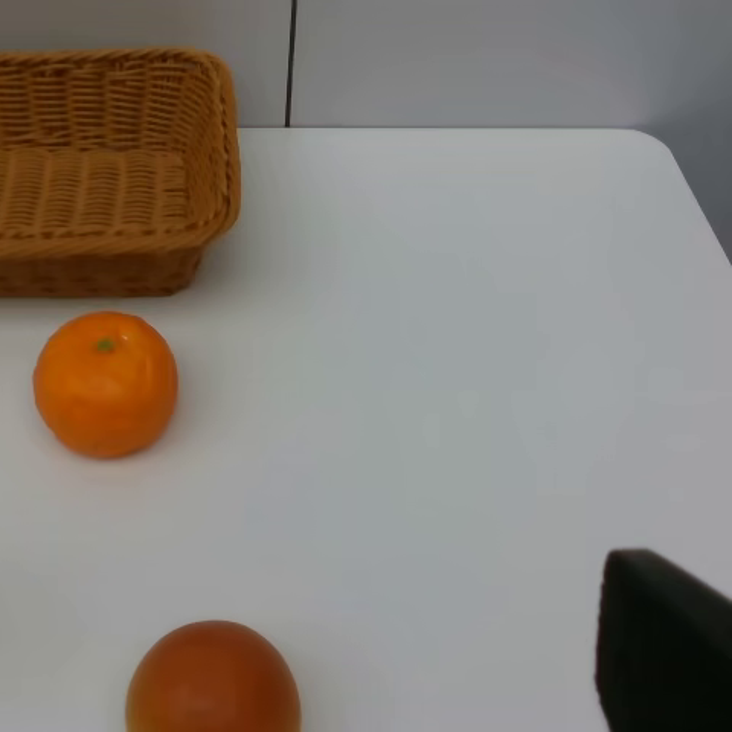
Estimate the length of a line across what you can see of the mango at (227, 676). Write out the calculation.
Actual size ≈ 5.9 cm
Edge pixels: (133, 676), (292, 676)
Size in pixels = 292 - 133 = 159 px
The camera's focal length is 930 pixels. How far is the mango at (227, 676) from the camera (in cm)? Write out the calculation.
Depth = focal length × actual size / size in pixels = 930 × 5.9 / 159 = 34.5 cm
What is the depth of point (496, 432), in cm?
47.6
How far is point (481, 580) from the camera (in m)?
0.419
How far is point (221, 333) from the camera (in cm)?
51.9
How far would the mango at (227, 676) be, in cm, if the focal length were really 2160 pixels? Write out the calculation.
Depth = focal length × actual size / size in pixels = 2160 × 5.9 / 159 = 80.2 cm
